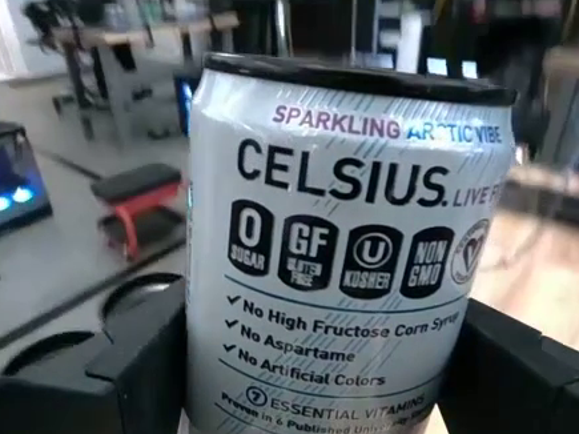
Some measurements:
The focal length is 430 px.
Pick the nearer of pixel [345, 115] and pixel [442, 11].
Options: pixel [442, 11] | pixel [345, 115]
pixel [345, 115]
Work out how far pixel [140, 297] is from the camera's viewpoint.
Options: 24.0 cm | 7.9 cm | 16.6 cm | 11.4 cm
24.0 cm
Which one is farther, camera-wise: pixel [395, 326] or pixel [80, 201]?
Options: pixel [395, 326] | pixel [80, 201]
pixel [80, 201]
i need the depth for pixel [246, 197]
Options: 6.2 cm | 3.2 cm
6.2 cm
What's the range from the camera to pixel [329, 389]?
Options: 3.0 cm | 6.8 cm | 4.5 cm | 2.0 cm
6.8 cm
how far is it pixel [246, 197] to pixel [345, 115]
1.8 cm
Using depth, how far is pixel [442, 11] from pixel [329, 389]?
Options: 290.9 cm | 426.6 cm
426.6 cm
